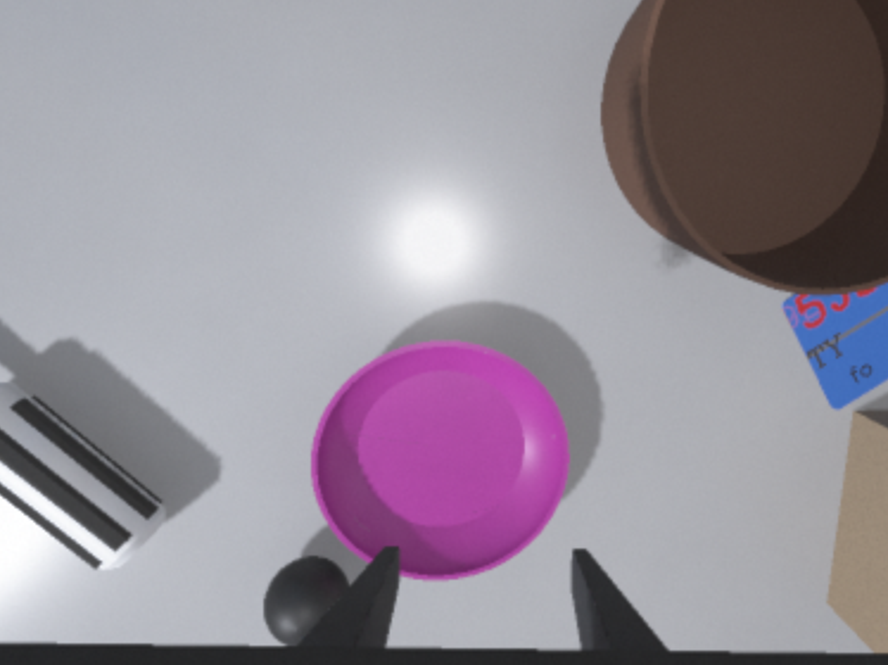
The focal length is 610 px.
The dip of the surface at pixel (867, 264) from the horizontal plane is 86°.
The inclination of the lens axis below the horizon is 77°.
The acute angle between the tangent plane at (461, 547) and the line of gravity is 49°.
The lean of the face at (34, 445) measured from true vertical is 37°.
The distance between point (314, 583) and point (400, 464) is 1.9 inches.
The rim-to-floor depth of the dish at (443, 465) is 0.5 inches.
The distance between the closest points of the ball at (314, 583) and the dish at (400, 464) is 0.4 inches.
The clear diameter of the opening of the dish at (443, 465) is 3.5 inches.
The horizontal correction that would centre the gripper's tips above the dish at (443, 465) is 0.5 inches.
